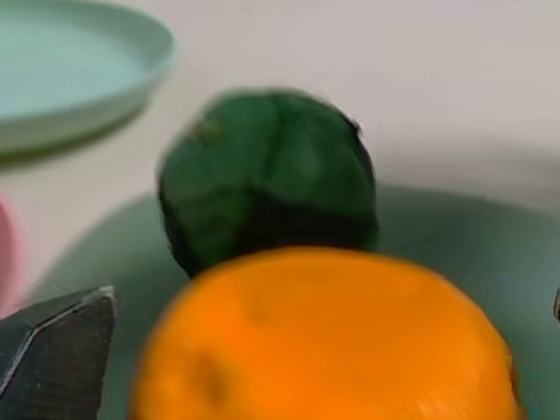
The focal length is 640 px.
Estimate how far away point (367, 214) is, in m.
0.14
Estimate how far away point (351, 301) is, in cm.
9.3
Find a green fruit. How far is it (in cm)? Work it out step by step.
Location: (270, 172)
Edges: (159, 192), (370, 160)
Size in the image = √((370 - 159)² + (192 - 160)²) = 213 px
Actual size ≈ 4.8 cm
Depth = focal length · actual size / size in the image = 640 · 4.8 / 213 = 14.4 cm
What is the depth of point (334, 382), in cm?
8.0
